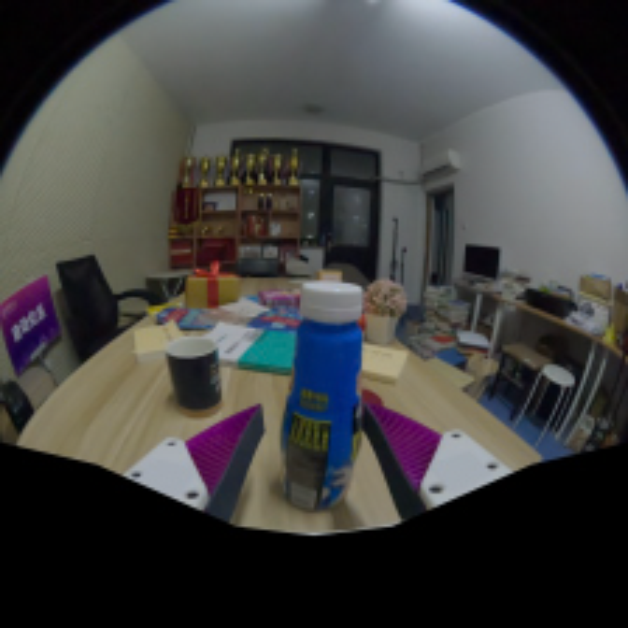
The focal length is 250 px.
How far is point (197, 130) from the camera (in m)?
2.69
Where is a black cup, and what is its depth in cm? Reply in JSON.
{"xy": [194, 368], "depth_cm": 29.4}
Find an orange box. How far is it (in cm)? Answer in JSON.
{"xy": [211, 287], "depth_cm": 83.4}
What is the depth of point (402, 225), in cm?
365.8
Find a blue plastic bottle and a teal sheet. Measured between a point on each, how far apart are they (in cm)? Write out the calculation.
Blue plastic bottle: at (323, 407), depth ~ 15.1 cm
Teal sheet: at (267, 351), depth ~ 51.8 cm
Offset across the image ~ 11.1 cm
Depth offset = 51.8 - 15.1 = 36.7 cm
Distance = sqrt(offset across the image**2 + depth offset**2) = sqrt(11.1**2 + 36.7**2) = 38.3 cm
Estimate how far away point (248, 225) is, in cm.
304.3
